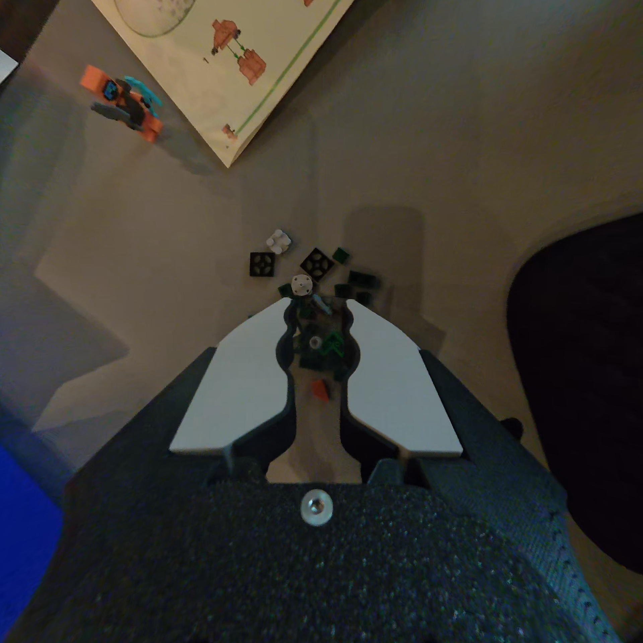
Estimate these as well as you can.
Estimate the distance from the camera to point column 428, row 138. 0.166 m
What's the 3D distance point column 112, row 184 to point column 560, row 442? 0.335 m
Distance of point column 262, row 91 relative to point column 146, row 52? 0.099 m
What distance separates point column 7, row 614 from point column 428, row 138? 0.365 m
Between point column 7, row 614 and point column 146, row 52, which is nearer the lens? point column 7, row 614
Depth check: which is nearer the camera, point column 560, row 442 or point column 262, row 91? point column 560, row 442
Measured from the camera, is point column 112, row 184 farther than point column 368, row 236? Return a boolean. true
